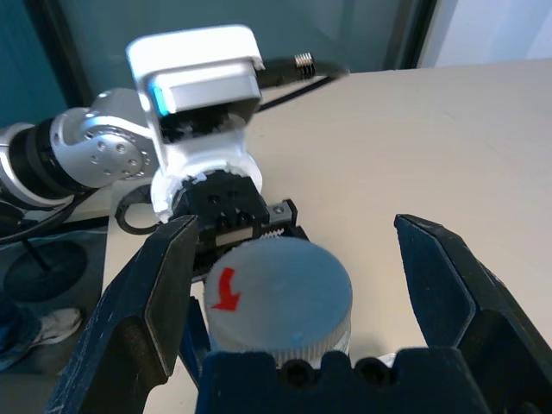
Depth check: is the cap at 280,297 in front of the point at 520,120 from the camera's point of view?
yes
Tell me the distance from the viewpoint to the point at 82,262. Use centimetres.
152.2cm
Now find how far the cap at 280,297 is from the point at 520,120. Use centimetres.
76.6cm
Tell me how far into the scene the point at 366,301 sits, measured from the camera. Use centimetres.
35.2cm
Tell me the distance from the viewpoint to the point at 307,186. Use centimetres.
49.5cm
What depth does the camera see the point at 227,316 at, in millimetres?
120mm
